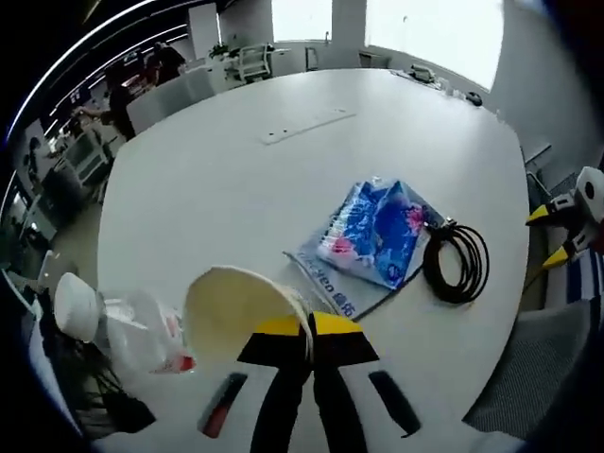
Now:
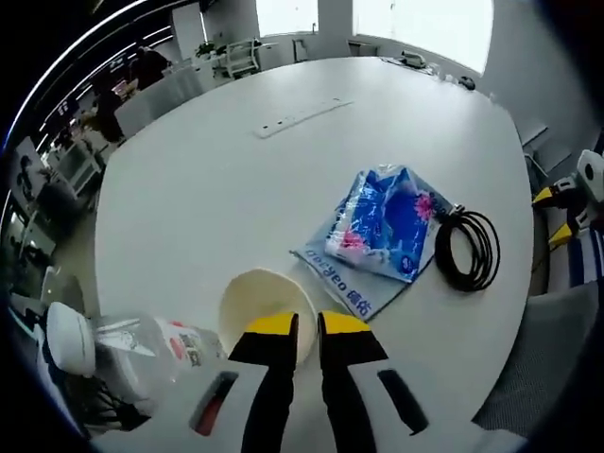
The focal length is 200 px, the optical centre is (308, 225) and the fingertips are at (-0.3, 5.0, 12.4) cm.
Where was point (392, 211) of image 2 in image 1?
[383, 221]
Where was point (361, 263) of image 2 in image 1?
[349, 268]
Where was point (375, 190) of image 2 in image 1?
[369, 201]
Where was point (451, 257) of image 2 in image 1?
[439, 269]
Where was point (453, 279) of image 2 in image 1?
[440, 290]
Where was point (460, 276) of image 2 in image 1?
[448, 288]
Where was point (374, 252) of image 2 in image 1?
[361, 258]
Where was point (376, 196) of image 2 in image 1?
[369, 206]
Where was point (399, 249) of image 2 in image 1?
[387, 257]
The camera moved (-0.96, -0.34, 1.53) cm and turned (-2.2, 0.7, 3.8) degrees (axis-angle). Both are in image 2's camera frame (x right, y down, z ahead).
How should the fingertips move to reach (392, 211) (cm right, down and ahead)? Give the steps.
Same point in image 1: (383, 221)
Lens distortion: too large to triangulate
Depth ≈ 21.9 cm
Right of the camera ≈ 9.9 cm
Down from the camera ≈ -1.7 cm
Offset = (right, down, depth) − fingertips = (9.9, -1.7, 21.9) − (-0.3, 5.0, 12.4) = (10.2, -6.7, 9.5) cm
Between the fingers? no
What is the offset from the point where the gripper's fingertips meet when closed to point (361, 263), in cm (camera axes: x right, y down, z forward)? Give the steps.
Same point in image 1: (349, 268)
Lens distortion: too large to triangulate
Depth ≈ 19.5 cm
Right of the camera ≈ 5.4 cm
Down from the camera ≈ 3.8 cm
Offset = (right, down, depth) − fingertips = (5.4, 3.8, 19.5) − (-0.3, 5.0, 12.4) = (5.7, -1.2, 7.1) cm
Between the fingers? no
